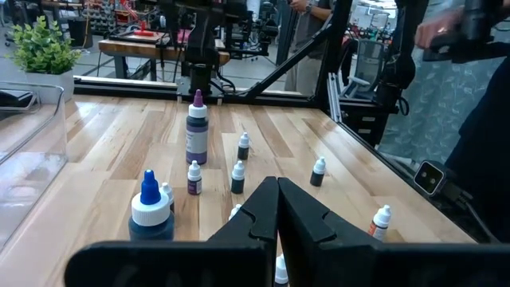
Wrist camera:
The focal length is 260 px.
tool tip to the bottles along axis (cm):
28
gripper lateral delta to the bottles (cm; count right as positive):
-10
